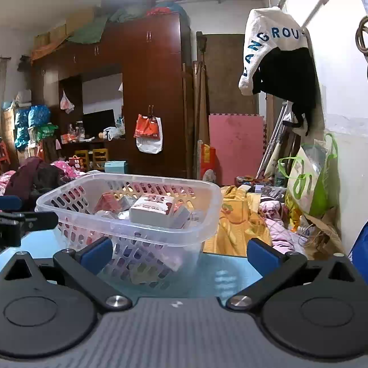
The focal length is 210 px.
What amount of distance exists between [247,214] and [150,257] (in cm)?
72.5

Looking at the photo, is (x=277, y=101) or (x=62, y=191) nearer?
(x=62, y=191)

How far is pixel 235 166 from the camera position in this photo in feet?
9.001

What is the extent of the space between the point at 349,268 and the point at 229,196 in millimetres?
1149

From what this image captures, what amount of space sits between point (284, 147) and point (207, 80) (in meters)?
1.571

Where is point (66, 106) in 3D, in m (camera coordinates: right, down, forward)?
(-1.810, -1.218, 2.760)

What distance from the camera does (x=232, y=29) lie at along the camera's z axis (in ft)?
7.559

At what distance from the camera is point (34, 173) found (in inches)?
43.23

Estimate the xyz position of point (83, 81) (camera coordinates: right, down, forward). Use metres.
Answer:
(-1.640, -1.693, 2.899)

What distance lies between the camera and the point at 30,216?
15.6cm

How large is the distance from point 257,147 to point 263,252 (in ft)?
8.983

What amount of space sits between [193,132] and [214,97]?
59.4 centimetres

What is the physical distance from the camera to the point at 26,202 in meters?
0.980

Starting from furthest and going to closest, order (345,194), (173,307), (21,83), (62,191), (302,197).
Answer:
(21,83)
(302,197)
(345,194)
(62,191)
(173,307)

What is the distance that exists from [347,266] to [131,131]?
2668 mm

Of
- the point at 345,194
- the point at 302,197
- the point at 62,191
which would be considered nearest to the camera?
the point at 62,191

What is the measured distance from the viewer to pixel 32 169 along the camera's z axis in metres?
1.116

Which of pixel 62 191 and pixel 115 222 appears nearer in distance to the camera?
pixel 115 222

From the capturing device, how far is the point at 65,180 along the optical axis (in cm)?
125.9

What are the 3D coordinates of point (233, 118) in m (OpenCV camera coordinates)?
(0.646, -0.856, 2.609)

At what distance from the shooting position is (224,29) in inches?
91.64

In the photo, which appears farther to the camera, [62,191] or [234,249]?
[234,249]

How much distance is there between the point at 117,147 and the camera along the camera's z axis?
2.646 meters
